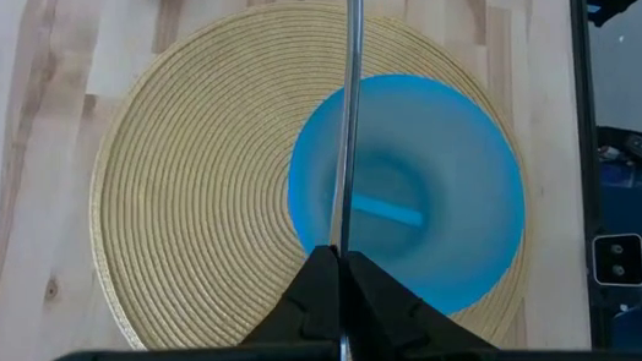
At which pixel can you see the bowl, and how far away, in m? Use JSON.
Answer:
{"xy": [452, 184], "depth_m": 0.331}

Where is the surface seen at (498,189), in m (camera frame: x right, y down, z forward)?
(0.133, 0.007, 0.302)

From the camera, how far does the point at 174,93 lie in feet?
1.064

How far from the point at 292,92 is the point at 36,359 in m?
0.279

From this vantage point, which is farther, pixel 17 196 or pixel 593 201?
pixel 593 201

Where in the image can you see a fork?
(348, 97)

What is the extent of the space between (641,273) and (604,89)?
4.641 feet

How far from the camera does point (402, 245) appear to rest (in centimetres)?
33.0

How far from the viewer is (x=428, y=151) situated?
33.4cm

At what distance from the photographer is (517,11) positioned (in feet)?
1.358

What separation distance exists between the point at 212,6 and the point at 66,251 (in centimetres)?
23.5

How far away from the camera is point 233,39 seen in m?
0.344

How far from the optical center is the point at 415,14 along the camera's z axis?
0.390 metres

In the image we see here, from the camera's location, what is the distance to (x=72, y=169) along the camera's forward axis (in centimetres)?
29.7

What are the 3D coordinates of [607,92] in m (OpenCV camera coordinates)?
(1.014, -0.312, 1.443)

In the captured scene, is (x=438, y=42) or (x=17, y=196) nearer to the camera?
(x=17, y=196)

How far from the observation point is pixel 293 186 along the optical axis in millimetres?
263

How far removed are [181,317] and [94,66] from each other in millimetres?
213

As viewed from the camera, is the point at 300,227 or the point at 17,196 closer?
the point at 300,227
